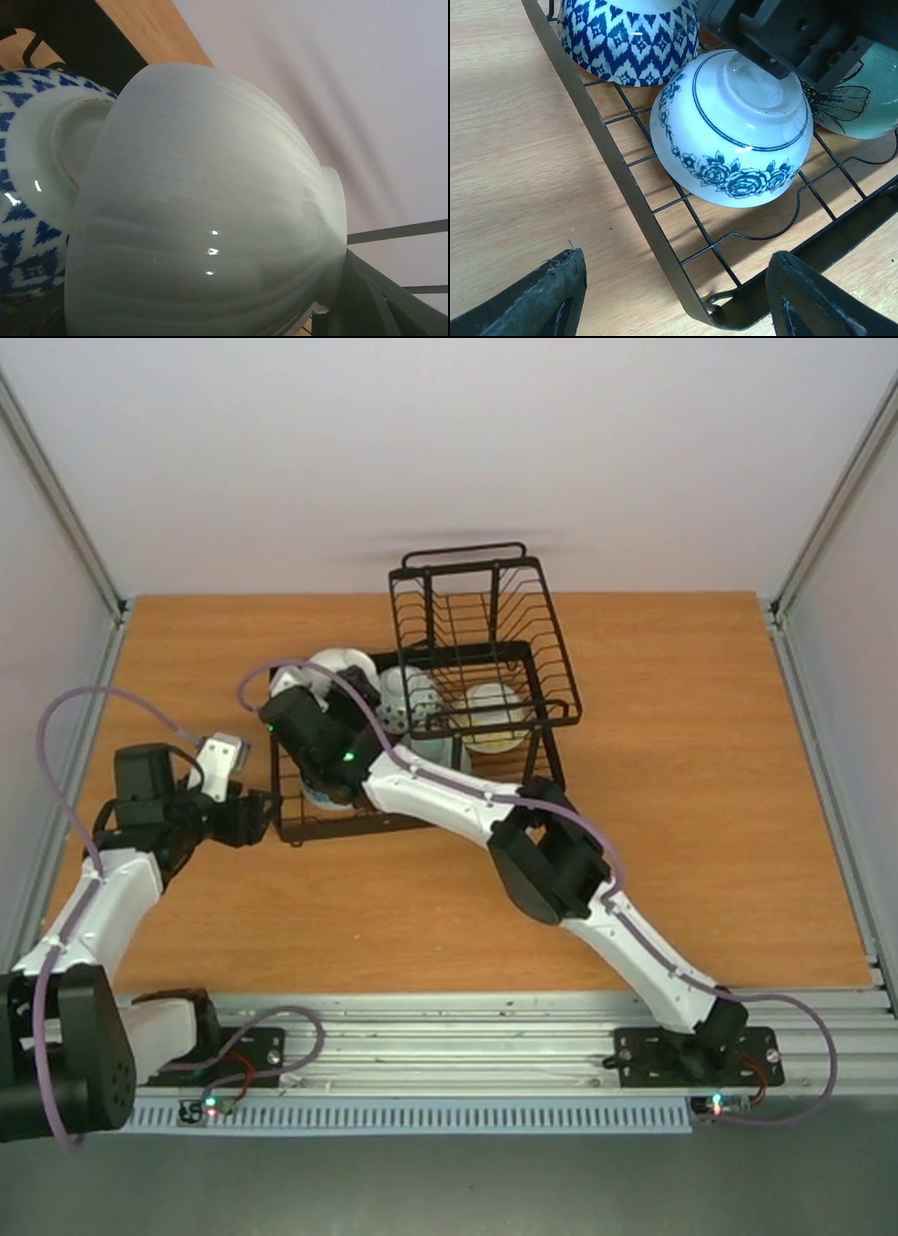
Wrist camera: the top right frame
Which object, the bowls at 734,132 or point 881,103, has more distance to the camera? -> point 881,103
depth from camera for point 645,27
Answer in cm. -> 18.5
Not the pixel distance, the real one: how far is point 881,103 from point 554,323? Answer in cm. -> 24.6
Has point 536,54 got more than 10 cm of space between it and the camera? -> yes
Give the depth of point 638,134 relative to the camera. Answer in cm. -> 22.6
